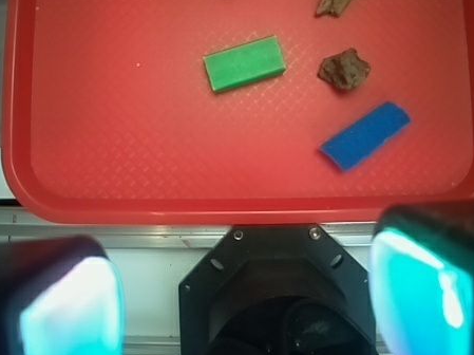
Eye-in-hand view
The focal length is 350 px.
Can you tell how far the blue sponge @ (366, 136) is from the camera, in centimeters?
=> around 28.9 cm
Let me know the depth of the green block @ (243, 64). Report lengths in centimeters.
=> around 29.1 cm
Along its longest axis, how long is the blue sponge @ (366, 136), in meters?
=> around 0.077 m
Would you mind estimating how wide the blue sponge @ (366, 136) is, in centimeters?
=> around 2.9 cm
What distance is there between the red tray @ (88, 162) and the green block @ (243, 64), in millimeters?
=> around 154 mm
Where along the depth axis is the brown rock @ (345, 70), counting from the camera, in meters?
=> around 0.275 m
